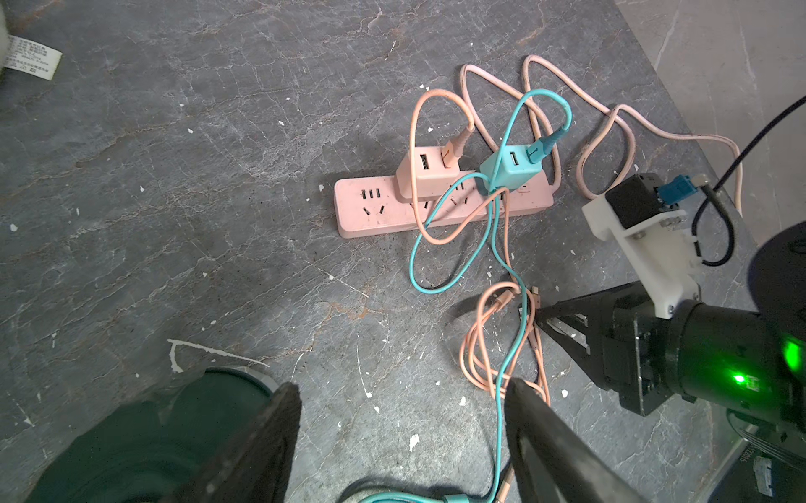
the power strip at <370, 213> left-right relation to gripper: left
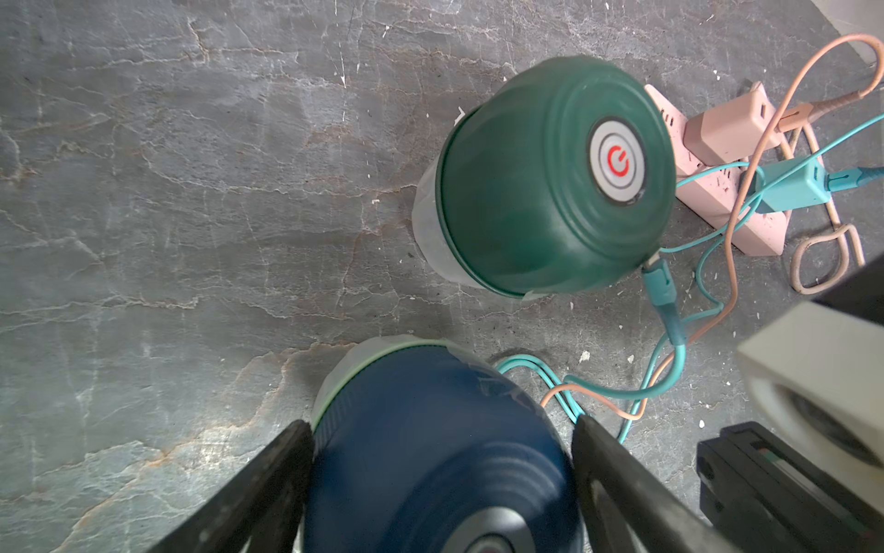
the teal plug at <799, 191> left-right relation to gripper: right
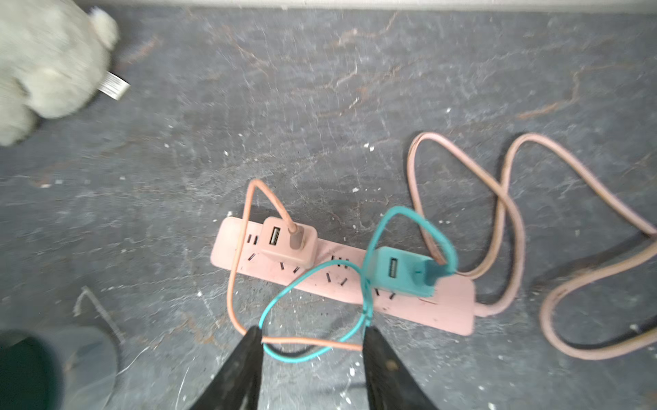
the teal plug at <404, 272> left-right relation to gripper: right
